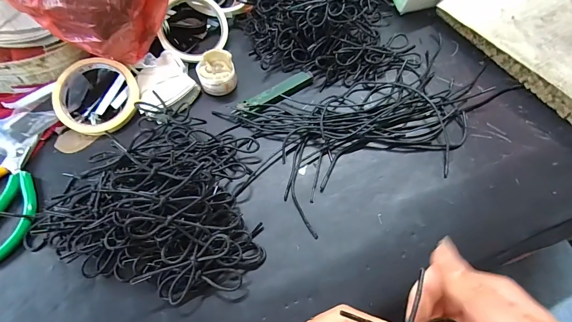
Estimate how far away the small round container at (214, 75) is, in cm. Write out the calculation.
Endpoints: (216, 49), (216, 96)
True span ≈ 5.8 cm
Apparent span = 96 - 49 = 47 px
Focal length ≈ 320 px
Distance = focal length · true span / apparent span = 320 · 5.8 / 47 = 39.5 cm
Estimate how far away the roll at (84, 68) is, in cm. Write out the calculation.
Endpoints: (51, 96), (140, 96)
True span ≈ 10.4 cm
Apparent span = 140 - 51 = 89 px
Distance = focal length · true span / apparent span = 320 · 10.4 / 89 = 37.4 cm
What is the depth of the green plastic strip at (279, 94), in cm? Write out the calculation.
Endpoints: (239, 110), (312, 73)
True span ≈ 9.9 cm
Apparent span = √((312 - 239)² + (110 - 73)²) = 82 px
Distance = focal length · true span / apparent span = 320 · 9.9 / 82 = 38.6 cm
